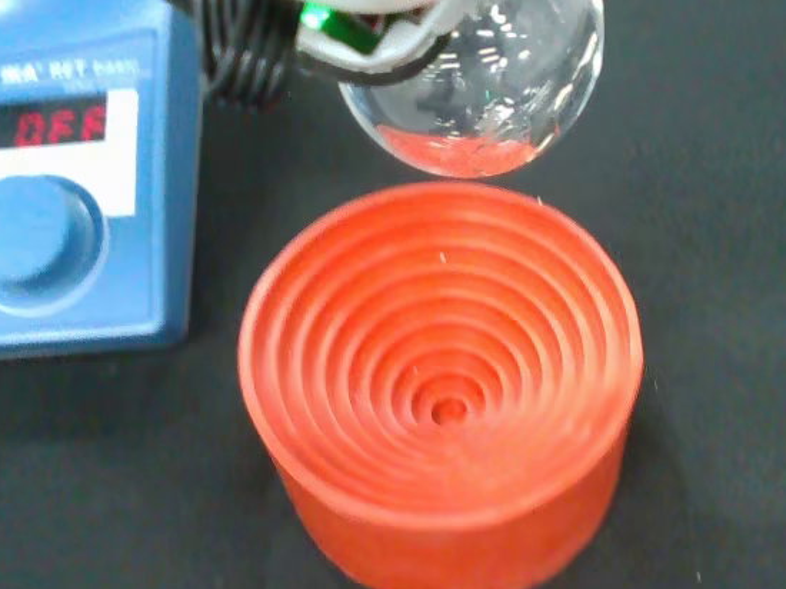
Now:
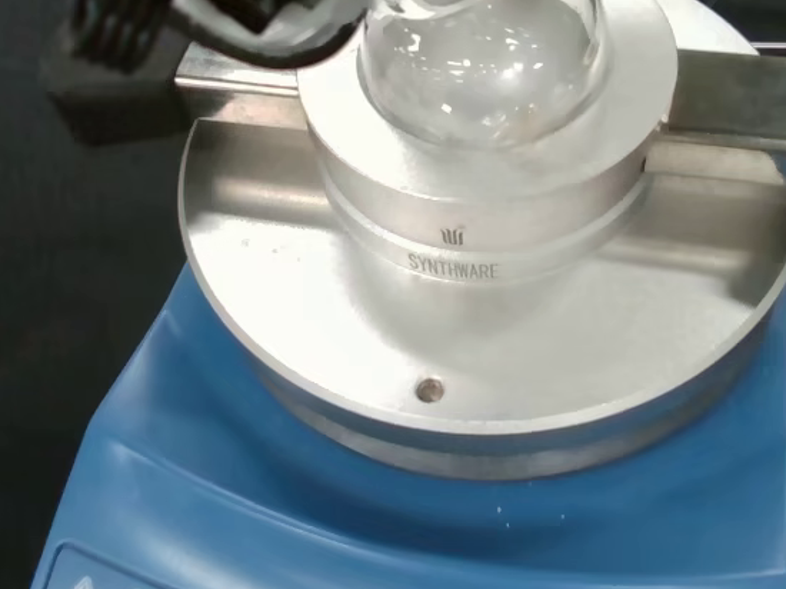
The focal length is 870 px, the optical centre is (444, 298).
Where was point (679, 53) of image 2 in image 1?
out of view
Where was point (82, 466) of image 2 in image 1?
out of view
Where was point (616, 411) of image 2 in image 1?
out of view
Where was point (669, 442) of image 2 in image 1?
out of view
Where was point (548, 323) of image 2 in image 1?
out of view
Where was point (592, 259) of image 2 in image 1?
out of view
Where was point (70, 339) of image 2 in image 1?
out of view
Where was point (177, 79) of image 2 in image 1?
out of view
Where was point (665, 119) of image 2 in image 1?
out of view
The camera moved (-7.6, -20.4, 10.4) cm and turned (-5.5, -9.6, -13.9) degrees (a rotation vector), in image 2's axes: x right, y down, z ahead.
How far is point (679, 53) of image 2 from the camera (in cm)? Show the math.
In image 1: out of view, so can't triangulate
Depth by eye ≈ 17.9 cm
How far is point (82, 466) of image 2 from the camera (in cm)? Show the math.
In image 1: out of view, so can't triangulate
Depth by eye ≈ 19.9 cm
